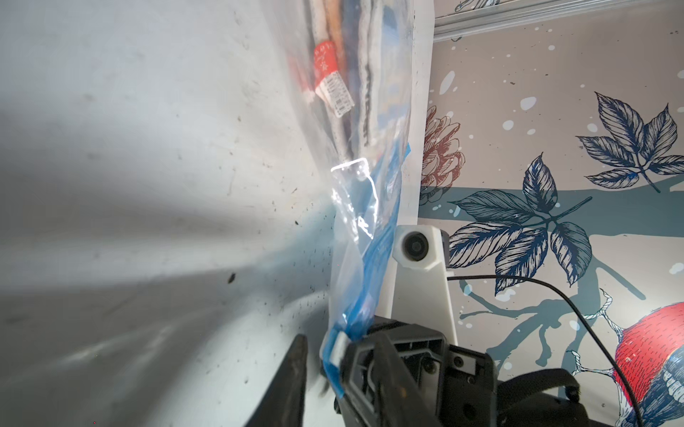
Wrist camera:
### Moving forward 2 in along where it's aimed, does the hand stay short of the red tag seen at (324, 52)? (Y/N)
Y

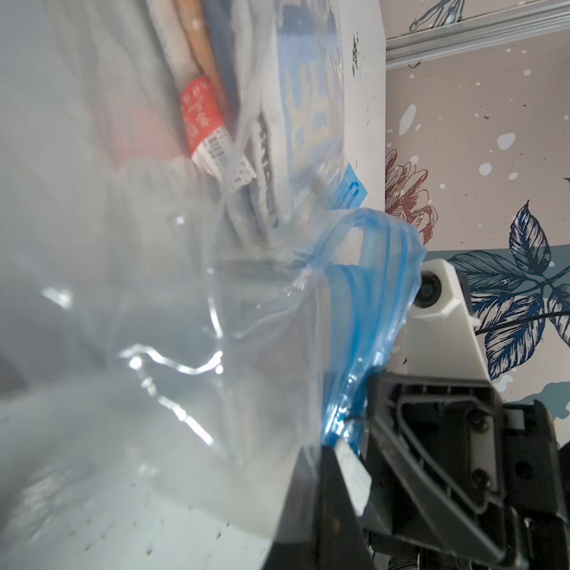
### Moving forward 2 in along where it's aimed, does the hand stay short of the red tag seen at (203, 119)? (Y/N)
Y

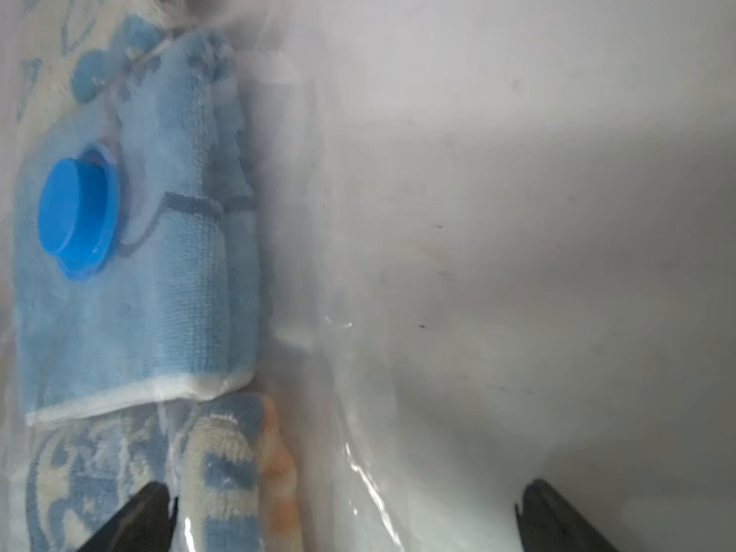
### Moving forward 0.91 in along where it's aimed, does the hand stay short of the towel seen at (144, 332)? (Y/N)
Y

